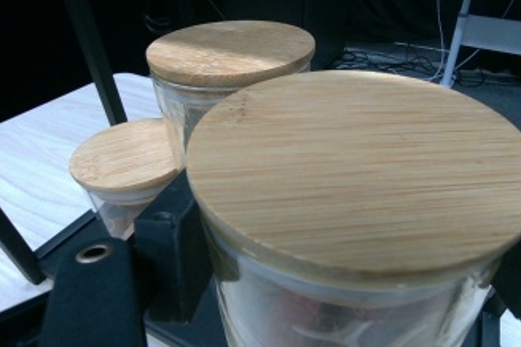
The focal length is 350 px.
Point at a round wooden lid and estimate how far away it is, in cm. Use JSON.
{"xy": [230, 54], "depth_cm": 12.9}
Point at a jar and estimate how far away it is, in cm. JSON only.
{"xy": [121, 163], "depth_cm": 18.0}
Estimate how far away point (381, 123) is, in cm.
8.1
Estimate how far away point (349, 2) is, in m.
2.01
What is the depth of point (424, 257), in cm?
5.3
